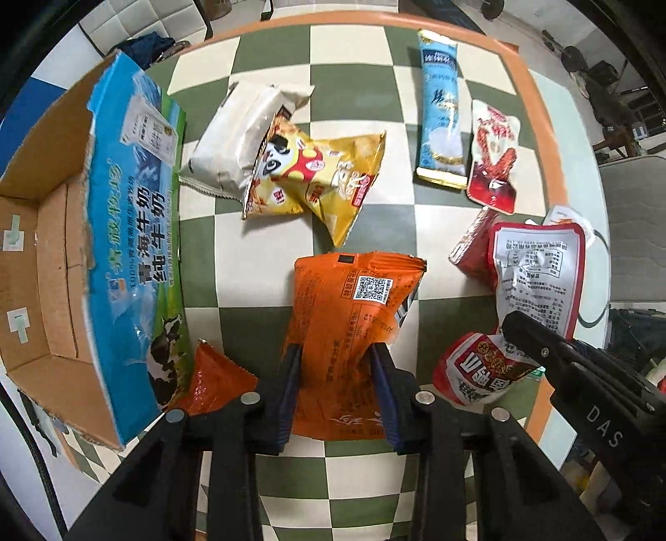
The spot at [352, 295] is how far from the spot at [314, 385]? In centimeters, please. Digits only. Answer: 4.7
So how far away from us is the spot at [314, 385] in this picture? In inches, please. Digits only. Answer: 4.5
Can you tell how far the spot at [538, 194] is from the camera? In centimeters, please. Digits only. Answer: 16.0
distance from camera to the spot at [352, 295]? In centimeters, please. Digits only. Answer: 11.8
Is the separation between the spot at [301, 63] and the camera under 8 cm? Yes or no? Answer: no
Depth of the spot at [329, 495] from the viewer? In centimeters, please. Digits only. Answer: 17.7
